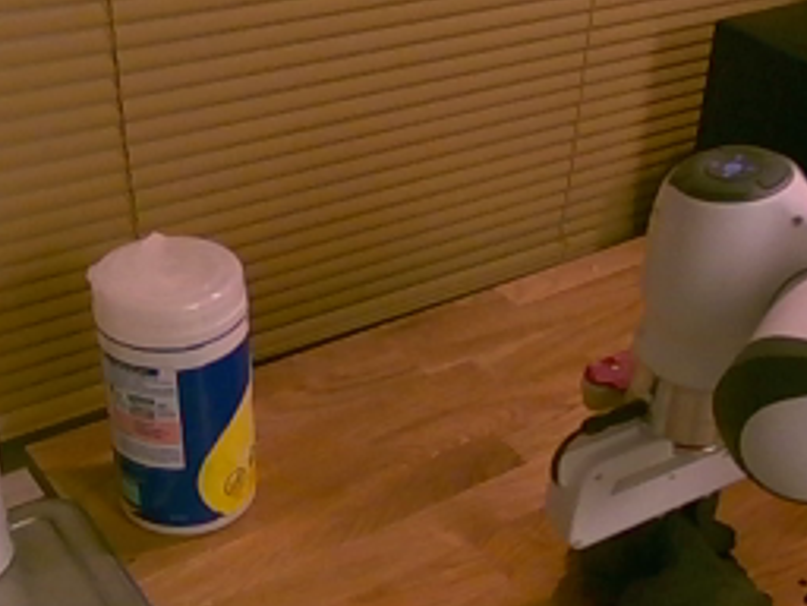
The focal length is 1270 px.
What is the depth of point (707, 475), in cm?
84.6
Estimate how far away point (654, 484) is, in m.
0.821
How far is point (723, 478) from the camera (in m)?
0.857
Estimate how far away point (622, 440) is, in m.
0.791
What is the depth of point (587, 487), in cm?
78.8
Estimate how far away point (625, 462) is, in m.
0.790
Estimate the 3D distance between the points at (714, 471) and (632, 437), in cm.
8.5
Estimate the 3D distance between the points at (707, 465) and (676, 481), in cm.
2.5
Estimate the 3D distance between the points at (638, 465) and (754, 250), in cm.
17.3
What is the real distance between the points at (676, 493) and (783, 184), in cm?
24.1
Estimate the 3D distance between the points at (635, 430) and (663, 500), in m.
0.066
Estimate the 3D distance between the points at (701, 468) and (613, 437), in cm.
8.0
